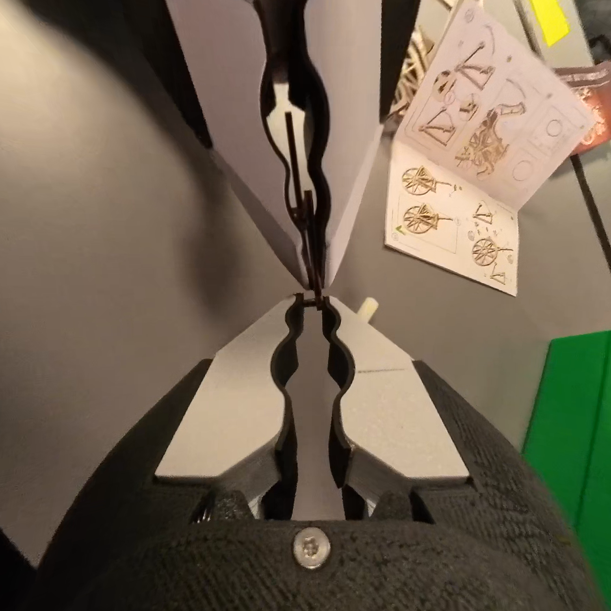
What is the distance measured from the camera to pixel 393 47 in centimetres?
10.7

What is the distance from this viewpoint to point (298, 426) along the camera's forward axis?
179 millimetres

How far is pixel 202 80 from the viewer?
0.104m

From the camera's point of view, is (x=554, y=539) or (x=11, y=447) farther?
(x=11, y=447)

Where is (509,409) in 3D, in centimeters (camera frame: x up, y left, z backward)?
(-9.4, -18.2, -27.0)

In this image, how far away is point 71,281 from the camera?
143 millimetres

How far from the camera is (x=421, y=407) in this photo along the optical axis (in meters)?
0.077

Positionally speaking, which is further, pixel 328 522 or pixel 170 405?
pixel 170 405

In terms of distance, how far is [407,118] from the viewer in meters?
0.244

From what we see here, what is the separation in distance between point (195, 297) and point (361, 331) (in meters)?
0.096

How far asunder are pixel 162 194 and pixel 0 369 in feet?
0.336

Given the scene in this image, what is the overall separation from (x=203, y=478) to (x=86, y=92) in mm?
184

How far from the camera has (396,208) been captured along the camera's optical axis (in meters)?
0.241

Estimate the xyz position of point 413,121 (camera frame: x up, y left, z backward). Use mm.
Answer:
(136, -82, -247)

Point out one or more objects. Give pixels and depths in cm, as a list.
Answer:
- strip (305, 211): 13.0 cm
- booklet (468, 179): 28.5 cm
- small cream peg (368, 303): 20.6 cm

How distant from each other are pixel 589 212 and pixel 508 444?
47.7 cm

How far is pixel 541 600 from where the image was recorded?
41 millimetres

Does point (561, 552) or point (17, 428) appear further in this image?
point (17, 428)
